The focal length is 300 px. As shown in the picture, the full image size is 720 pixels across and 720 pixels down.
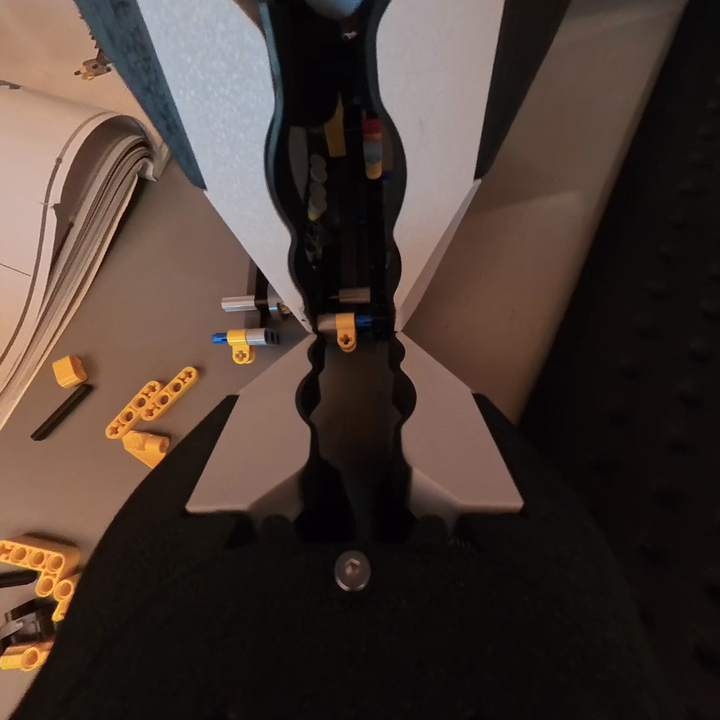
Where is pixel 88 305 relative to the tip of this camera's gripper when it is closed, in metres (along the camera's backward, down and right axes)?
(-0.009, -0.015, -0.145)

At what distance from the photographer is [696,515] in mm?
114

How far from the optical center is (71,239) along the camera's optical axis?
154mm

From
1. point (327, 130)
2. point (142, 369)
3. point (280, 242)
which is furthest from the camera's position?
point (142, 369)

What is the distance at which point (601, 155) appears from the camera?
0.19m

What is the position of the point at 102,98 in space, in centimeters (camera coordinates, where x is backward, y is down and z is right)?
(-19.5, -16.9, -16.7)

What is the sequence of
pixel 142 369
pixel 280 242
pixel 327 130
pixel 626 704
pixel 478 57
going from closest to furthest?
1. pixel 626 704
2. pixel 478 57
3. pixel 280 242
4. pixel 327 130
5. pixel 142 369

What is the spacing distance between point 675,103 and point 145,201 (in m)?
0.32

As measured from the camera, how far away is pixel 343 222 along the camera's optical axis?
148mm

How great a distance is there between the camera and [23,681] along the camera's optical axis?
0.12 m

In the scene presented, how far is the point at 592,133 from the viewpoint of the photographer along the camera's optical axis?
7.56 inches

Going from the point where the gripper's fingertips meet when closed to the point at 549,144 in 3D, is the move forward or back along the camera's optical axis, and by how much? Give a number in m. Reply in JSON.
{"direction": "forward", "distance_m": 0.037}

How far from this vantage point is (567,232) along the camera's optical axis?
17.3cm

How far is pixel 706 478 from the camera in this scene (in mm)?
118

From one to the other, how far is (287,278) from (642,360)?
0.505 feet

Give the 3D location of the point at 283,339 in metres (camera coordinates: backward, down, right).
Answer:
(-0.156, -0.011, -0.040)

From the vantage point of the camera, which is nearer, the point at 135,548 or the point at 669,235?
the point at 135,548

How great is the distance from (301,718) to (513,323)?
0.533ft

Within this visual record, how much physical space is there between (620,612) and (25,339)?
0.780 feet

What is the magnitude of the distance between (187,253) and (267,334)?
83 millimetres

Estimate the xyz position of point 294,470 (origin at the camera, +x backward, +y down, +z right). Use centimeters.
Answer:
(-7.0, 2.6, -1.5)

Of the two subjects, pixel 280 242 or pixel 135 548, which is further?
pixel 280 242

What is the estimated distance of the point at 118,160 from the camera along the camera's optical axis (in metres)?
0.16

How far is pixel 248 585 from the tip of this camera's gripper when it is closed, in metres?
0.12

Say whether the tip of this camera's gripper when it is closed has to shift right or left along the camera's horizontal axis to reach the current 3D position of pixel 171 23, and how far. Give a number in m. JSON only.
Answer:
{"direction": "left", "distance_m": 0.038}

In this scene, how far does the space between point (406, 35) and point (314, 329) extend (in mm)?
90
